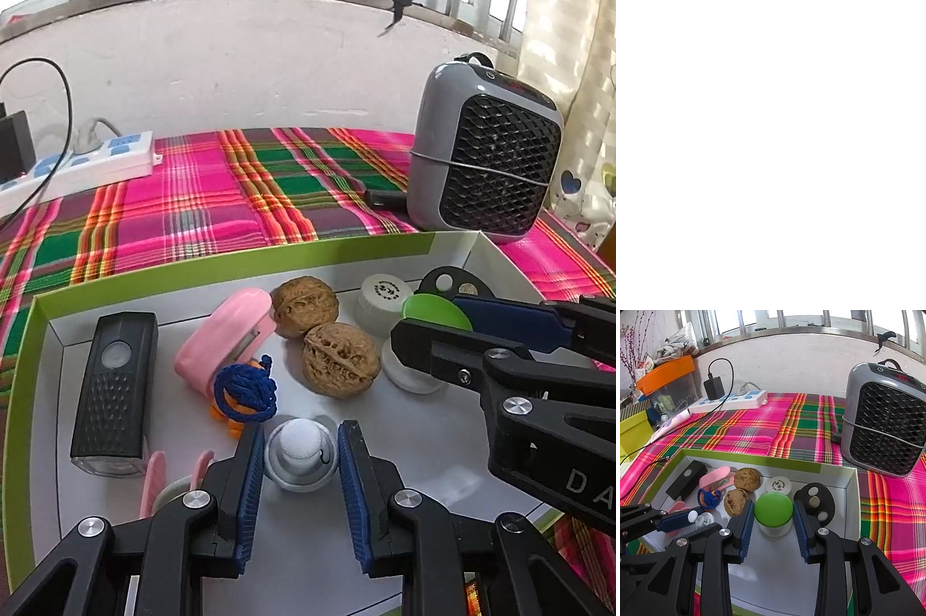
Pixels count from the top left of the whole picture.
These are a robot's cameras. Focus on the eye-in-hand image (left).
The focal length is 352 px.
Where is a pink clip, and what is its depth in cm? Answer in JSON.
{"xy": [224, 343], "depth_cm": 12.8}
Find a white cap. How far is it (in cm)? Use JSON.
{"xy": [382, 296], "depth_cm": 15.8}
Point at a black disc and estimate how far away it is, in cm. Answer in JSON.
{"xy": [448, 283], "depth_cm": 16.6}
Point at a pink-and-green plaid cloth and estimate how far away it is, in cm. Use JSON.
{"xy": [198, 206], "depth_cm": 23.7}
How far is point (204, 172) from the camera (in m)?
0.281
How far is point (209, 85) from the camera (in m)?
0.359
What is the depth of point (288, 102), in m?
0.409
